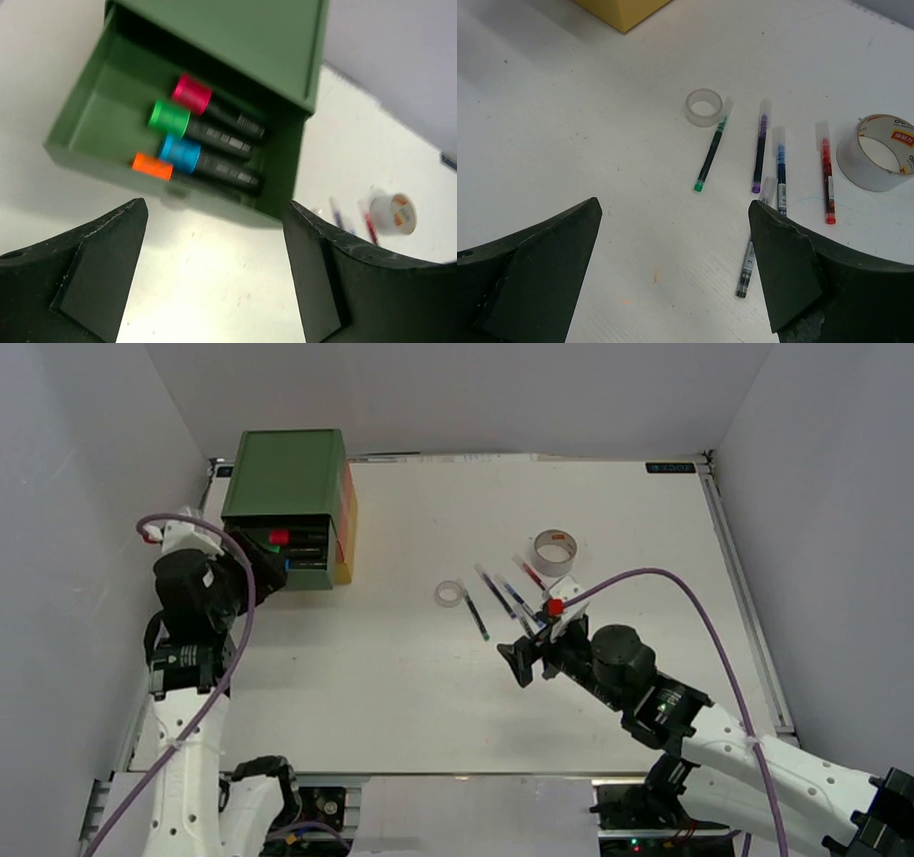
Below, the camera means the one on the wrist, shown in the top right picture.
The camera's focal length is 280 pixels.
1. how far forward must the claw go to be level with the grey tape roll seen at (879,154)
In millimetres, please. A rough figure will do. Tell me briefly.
The grey tape roll seen at (879,154) is 170 mm ahead.
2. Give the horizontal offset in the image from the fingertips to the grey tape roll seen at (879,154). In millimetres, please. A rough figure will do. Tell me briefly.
258 mm to the right or so.
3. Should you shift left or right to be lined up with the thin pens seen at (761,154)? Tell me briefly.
Right, as far as I can tell.
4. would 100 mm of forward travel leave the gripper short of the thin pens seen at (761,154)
Yes
